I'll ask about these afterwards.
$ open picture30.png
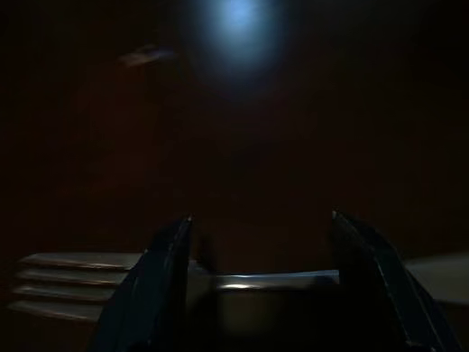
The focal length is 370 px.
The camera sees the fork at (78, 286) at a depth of 120 mm.
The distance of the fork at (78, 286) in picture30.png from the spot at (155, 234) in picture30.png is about 48 mm.
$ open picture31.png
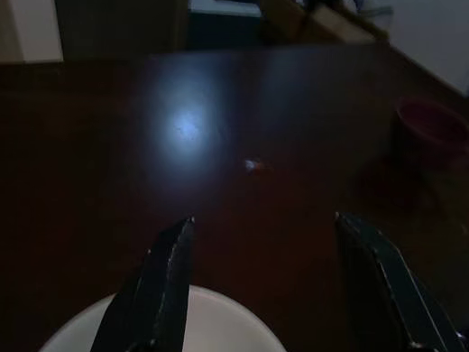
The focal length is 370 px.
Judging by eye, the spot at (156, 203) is 338 mm from the camera.
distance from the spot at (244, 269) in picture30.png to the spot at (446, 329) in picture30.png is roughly 67 mm
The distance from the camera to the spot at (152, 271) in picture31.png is 81 mm.
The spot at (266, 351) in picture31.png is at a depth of 220 mm.
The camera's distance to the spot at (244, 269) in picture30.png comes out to 121 mm.
